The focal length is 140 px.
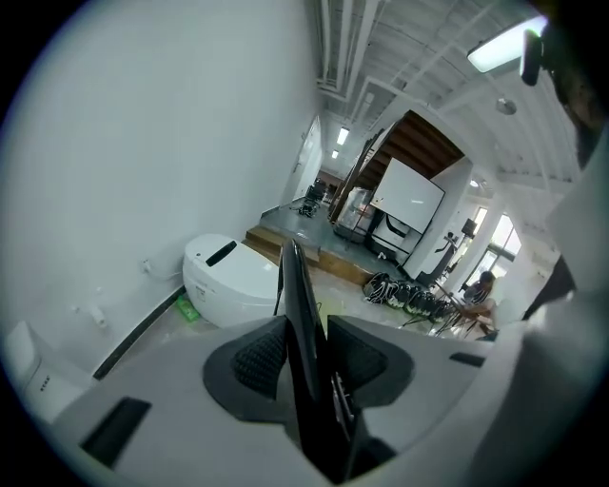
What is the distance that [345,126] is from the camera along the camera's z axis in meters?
2.862

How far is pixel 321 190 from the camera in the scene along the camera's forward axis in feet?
18.734

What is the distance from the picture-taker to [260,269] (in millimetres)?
883

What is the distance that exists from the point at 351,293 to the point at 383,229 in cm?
166.0

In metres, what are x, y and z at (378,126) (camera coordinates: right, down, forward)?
(1.479, -2.487, 2.307)

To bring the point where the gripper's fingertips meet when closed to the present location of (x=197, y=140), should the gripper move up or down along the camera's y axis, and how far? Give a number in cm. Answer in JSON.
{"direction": "up", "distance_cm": 63.4}

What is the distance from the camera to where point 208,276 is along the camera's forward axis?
2.096 feet

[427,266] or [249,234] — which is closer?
[249,234]

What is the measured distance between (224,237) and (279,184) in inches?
68.62

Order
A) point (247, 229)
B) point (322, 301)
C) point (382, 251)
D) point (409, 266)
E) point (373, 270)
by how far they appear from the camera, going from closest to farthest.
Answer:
point (322, 301) → point (247, 229) → point (373, 270) → point (409, 266) → point (382, 251)

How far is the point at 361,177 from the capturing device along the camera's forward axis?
335.1 centimetres

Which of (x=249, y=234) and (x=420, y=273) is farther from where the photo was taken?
(x=420, y=273)

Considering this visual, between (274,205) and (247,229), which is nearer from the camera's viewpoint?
(247,229)

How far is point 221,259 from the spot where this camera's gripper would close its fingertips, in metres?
0.823

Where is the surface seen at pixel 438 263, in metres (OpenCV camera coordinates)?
(2.667, 0.377, 2.316)

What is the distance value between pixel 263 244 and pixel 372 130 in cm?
341.4

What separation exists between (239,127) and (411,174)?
8.702 feet

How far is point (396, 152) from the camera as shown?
2272 mm

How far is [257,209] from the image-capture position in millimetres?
1900

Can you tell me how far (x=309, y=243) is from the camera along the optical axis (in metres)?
2.165

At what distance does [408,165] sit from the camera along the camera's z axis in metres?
2.314

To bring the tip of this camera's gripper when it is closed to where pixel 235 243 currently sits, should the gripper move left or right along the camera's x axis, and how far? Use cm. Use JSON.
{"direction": "left", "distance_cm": 51.2}

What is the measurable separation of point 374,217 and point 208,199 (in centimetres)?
297.3

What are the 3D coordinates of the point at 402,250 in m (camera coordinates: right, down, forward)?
(1.992, 0.107, 2.670)

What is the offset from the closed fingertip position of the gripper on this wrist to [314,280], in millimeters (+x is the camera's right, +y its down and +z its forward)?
(85, 407, 1758)

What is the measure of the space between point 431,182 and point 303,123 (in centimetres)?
250.0

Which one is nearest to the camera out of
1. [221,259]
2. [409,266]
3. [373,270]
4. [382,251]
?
[221,259]
